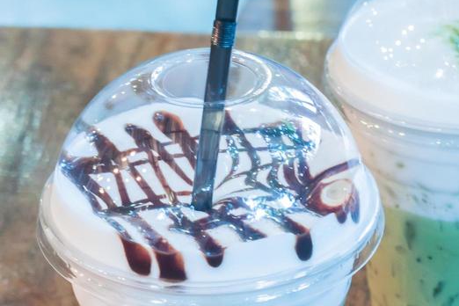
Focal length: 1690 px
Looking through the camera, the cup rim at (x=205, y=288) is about 47.2 cm away.
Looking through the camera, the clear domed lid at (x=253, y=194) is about 49.0 cm away.
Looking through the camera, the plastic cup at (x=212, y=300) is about 47.4 cm away.
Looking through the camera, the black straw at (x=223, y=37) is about 48.3 cm away.
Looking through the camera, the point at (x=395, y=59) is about 58.4 cm away.
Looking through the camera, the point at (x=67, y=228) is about 49.5 cm away.
